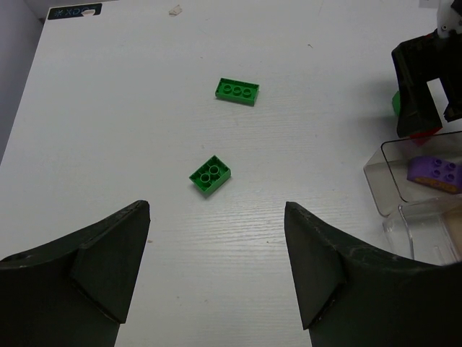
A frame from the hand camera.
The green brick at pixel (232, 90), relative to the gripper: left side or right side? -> right
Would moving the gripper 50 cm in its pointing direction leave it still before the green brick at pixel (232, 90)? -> No.
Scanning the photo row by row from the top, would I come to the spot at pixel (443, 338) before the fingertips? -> No.
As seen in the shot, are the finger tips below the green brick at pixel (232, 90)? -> Yes.
